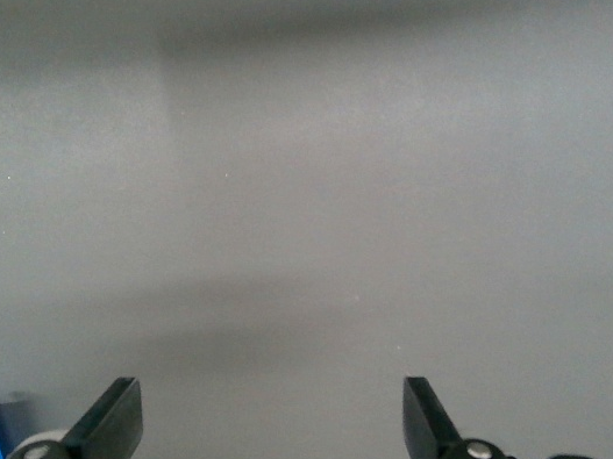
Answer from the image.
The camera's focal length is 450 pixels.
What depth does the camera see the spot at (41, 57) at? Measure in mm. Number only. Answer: 519
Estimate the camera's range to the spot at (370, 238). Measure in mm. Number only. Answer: 558
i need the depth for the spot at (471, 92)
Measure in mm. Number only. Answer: 532
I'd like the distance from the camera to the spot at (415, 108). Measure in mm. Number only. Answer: 534
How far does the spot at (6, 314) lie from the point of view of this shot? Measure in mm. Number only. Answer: 569
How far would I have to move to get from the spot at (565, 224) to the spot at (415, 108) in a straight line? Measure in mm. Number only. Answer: 235
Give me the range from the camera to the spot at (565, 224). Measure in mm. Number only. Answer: 559
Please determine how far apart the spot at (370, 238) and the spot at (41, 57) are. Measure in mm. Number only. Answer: 448
